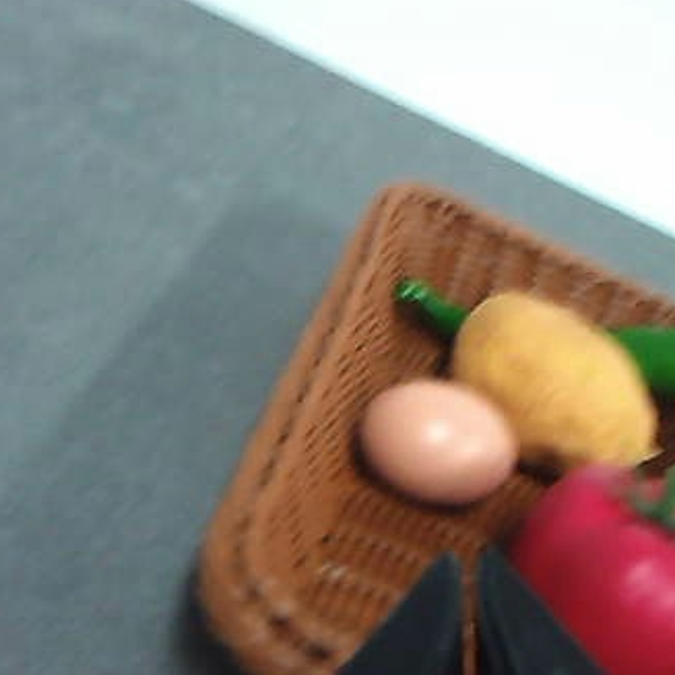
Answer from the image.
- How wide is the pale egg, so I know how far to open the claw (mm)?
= 59
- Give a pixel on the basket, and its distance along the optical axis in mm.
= column 310, row 541, 300 mm
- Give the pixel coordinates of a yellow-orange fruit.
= column 554, row 374
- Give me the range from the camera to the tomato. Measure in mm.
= 270
